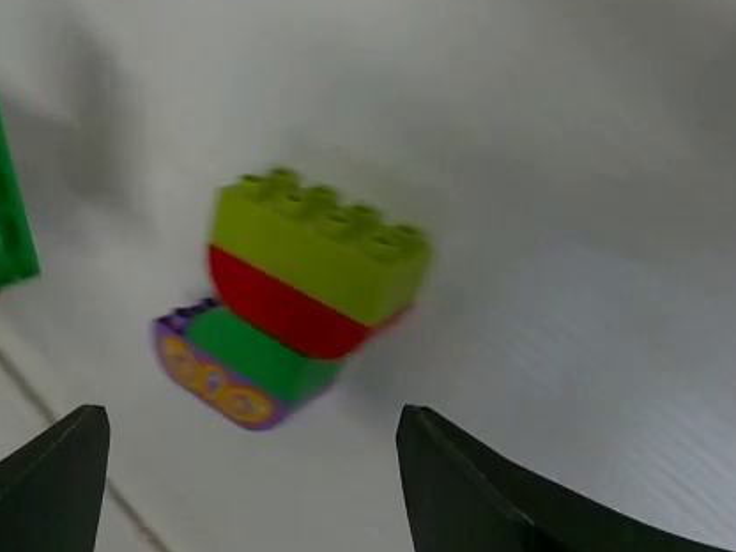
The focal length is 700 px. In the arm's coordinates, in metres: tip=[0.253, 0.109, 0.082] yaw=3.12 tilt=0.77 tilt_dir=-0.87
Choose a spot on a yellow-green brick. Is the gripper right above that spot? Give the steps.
Yellow-green brick: at (331, 252)
Spot straight below the gripper: (396, 326)
Gap right in the image ≈ -0.016 m
Gap up in the image ≈ 0.024 m
Image right, in the arm's axes = (cos(yaw), sin(yaw)) = (cos(3.12), sin(3.12)) = (-1.000, 0.022)
Image up, in the arm's axes = (-sin(yaw), cos(yaw)) = (-0.022, -1.000)
Move = gap right × image right + gap up × image up = -0.016 × (-1.000, 0.022) + 0.024 × (-0.022, -1.000) = (0.015, -0.024) m
Target = tip + move = (0.253, 0.109) + (0.015, -0.024) = (0.268, 0.085) m
Distance to move = √(0.015² + (-0.024)²) = 0.028 m
Lined up (within 0.02 m)? 0.028 ≥ 0.02, so no
